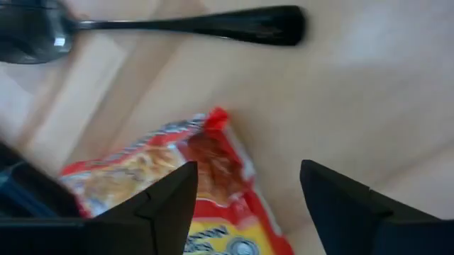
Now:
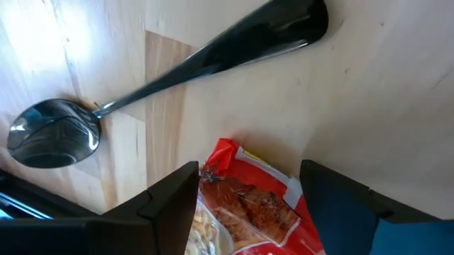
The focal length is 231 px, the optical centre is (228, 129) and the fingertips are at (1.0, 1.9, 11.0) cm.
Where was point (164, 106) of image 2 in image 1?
[155, 46]
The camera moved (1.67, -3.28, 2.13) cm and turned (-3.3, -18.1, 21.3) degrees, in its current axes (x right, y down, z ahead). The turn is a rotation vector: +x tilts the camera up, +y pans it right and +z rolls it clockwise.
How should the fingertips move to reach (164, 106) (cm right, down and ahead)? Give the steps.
Same point in image 1: (155, 46)
Lens distortion: small
Without the rotation = (155, 46) rotated by (3.3, 18.1, -21.3) degrees = (202, 55)
Shift in y = 55 - 106 = -51 px
Pixels from centre = 55 - 129 = -74 px
Depth = (focal length * move down - pixels from centre * move ahead) / shift = (231 * (-3.28) - (-74) * 2.13) / (-51) = (-757.68 - (-157.62)) / (-51) = -600.06 / (-51) = 11.8 cm
Right of the camera = (x - centre x) * depth / focal length = (164 - 228) * 11.8 / 231 = -3.3 cm
Down from the camera = (y - centre y) * depth / focal length = (106 - 129) * 11.8 / 231 = -1.2 cm
Offset = (right, down, depth) - fingertips = (-3.3, -1.2, 11.8) - (1.0, 1.9, 11.0) = (-4.3, -3.1, 0.8) cm
If I closed now, would that point be between the fingertips? no
